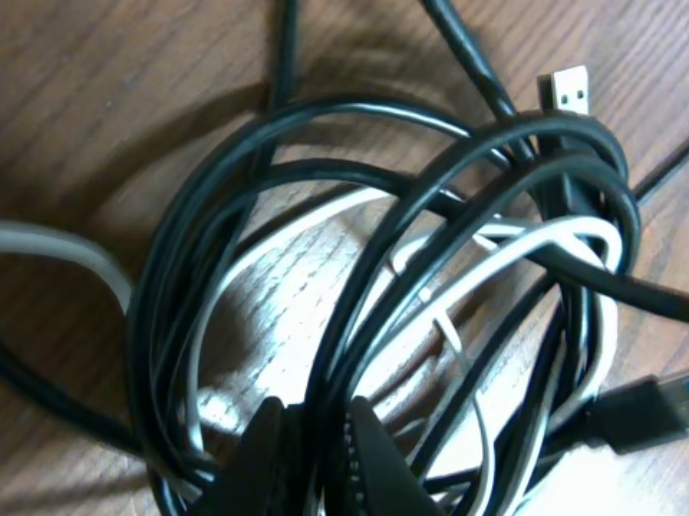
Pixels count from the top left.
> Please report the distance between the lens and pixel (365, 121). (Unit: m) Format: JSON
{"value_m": 0.113}
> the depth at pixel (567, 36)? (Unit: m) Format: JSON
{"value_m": 0.138}
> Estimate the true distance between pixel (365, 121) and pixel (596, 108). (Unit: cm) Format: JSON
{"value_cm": 8.3}
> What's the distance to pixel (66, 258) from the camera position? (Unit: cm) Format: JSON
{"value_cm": 8.7}
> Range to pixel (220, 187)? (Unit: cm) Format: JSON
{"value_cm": 9.6}
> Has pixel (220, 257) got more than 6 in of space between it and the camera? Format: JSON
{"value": false}
